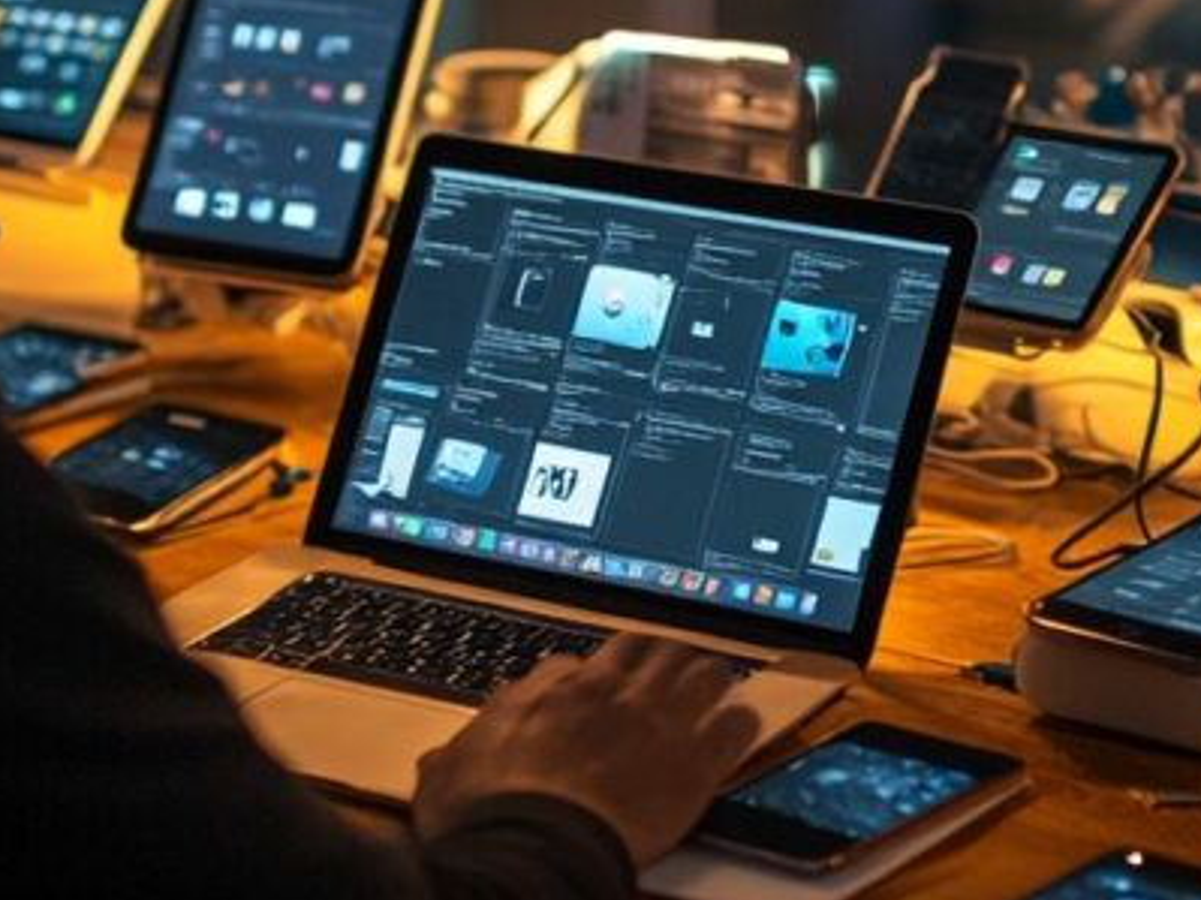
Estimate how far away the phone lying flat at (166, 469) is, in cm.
269.7
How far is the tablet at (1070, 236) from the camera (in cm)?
267.4
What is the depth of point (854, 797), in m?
2.04
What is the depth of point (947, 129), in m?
2.82
